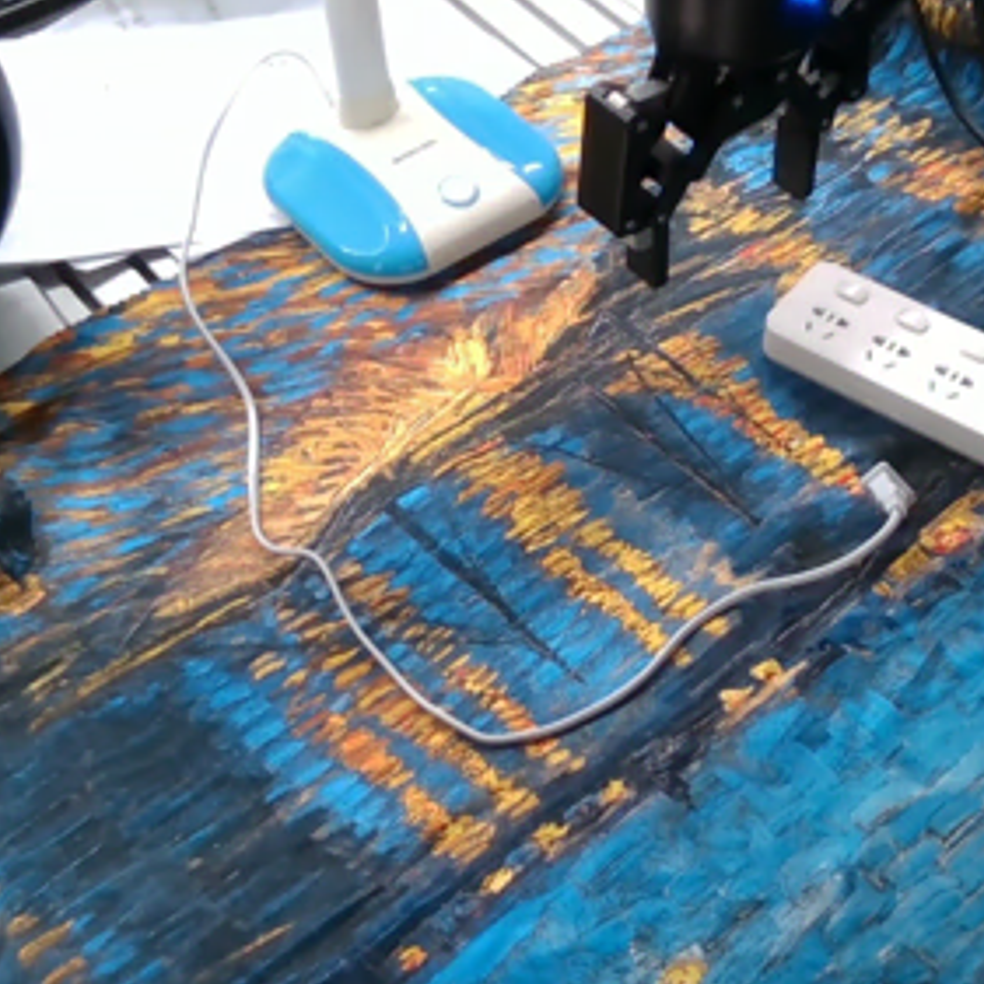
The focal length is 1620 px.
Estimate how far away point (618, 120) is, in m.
0.64
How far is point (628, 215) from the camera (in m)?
0.67
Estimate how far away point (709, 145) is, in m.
0.67
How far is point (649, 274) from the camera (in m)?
0.72
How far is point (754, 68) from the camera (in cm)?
66.9
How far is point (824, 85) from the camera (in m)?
0.73
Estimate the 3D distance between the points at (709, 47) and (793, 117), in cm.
11.3
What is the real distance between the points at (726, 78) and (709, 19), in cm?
4.4
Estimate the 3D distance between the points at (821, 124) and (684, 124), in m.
0.09
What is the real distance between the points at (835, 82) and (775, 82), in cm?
6.5
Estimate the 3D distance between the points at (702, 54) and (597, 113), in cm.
4.8
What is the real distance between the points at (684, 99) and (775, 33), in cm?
4.8
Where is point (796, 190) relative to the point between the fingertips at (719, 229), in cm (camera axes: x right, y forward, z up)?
3.6, 1.3, 2.1
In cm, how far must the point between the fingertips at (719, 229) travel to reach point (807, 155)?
5.1
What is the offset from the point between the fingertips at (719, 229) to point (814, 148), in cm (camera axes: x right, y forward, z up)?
4.3, -0.9, 3.5
